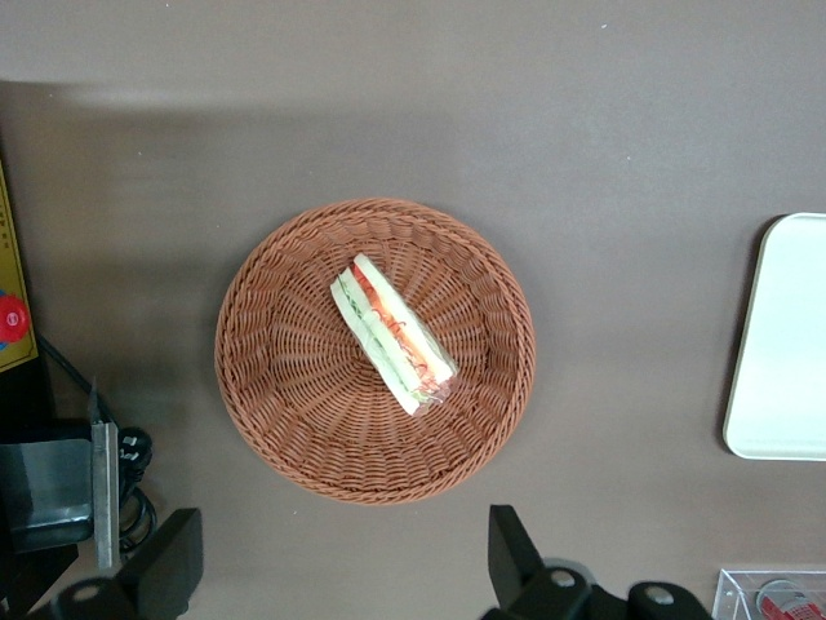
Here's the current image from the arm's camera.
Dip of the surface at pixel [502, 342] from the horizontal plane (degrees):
63 deg
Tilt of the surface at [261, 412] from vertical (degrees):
31 deg
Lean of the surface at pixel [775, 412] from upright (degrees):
89 deg
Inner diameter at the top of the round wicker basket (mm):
273 mm
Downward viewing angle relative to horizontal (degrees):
78 deg
